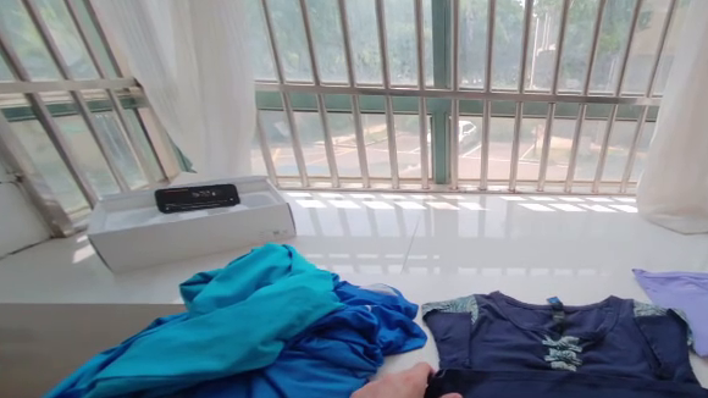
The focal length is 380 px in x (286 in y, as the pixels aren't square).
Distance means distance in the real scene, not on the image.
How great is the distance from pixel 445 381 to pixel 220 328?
0.257m

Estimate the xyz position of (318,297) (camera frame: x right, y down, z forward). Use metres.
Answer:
(-0.036, 0.156, 0.491)

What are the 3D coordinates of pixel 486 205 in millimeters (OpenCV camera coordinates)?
(456, 29, 1277)

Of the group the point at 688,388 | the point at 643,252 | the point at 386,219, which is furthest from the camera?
the point at 386,219

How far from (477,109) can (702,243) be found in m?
0.859

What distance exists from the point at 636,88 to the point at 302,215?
1.298 m

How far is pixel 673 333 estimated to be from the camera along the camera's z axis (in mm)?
401

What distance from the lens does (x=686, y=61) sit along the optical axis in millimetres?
792

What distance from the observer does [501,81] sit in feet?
3.487

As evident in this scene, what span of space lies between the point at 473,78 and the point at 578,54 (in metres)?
0.316

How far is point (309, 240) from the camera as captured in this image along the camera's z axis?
5.396 feet

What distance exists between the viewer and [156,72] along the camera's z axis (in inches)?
52.56

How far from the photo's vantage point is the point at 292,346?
0.457 metres

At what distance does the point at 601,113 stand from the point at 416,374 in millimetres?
1107

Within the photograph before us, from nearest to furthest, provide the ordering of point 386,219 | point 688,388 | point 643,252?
point 688,388
point 643,252
point 386,219

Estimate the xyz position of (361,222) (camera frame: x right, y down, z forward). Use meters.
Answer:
(0.040, 0.120, 1.547)

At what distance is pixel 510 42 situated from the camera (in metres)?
1.003

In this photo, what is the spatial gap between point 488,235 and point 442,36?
881 millimetres

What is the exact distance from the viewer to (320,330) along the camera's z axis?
48.2 centimetres

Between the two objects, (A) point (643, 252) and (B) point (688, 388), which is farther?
(A) point (643, 252)

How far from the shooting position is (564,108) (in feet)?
3.453

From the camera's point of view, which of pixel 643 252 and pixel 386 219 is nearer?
pixel 643 252
